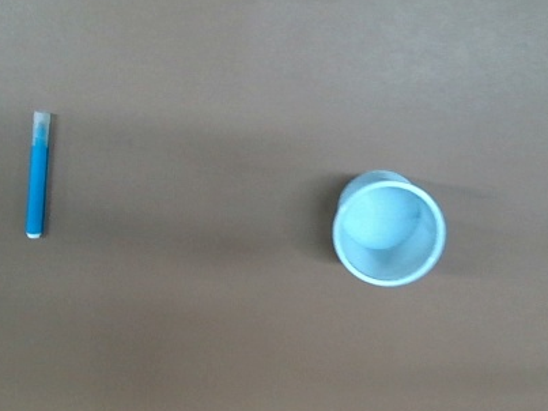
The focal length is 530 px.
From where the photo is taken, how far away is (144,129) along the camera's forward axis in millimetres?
530

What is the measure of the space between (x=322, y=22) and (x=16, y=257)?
0.403 meters

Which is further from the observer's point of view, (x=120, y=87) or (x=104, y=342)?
(x=104, y=342)

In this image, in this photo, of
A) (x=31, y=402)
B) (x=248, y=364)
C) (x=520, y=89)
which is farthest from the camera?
(x=31, y=402)

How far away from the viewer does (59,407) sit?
0.612m

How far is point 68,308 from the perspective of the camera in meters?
0.582

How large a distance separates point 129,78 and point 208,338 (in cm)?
28.2

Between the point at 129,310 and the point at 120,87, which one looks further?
the point at 129,310

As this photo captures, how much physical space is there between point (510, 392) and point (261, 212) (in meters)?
0.332

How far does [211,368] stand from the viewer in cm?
58.1

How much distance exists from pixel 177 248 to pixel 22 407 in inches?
11.24

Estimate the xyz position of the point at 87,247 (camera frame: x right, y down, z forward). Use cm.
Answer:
(-19.8, 4.4, 56.4)

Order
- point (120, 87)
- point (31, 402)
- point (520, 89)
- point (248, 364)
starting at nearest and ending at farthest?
point (520, 89), point (120, 87), point (248, 364), point (31, 402)

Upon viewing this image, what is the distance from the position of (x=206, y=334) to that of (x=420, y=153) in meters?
0.296

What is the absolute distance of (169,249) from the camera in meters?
0.555

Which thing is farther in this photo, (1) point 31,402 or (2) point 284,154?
(1) point 31,402

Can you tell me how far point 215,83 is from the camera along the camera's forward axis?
1.684 feet

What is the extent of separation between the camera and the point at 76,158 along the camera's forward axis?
1.784ft

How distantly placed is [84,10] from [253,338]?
36.8 centimetres

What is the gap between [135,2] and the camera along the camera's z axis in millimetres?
504

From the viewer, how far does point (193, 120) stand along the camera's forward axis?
52.3 centimetres

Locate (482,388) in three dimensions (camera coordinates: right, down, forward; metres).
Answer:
(0.226, 0.199, 0.553)

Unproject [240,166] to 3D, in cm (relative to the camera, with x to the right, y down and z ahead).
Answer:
(-3.4, -3.8, 52.8)
